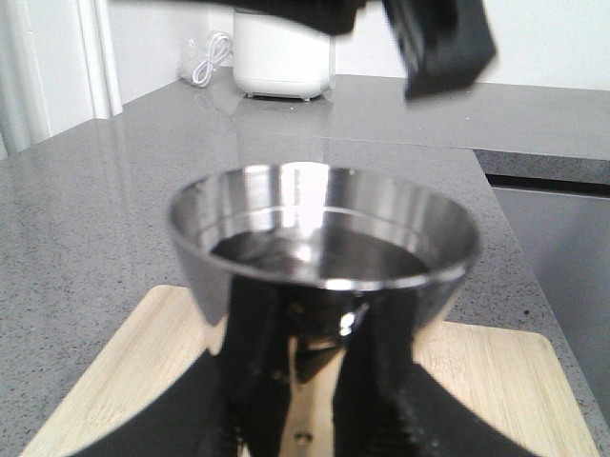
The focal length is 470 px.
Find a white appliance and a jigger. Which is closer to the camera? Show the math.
White appliance: at (282, 59), depth ≈ 89.9 cm
Jigger: at (322, 268), depth ≈ 15.3 cm
Comparison: 15.3 < 89.9
Closer: jigger
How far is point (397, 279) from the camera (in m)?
0.138
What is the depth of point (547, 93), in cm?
114.1
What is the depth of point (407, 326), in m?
0.077
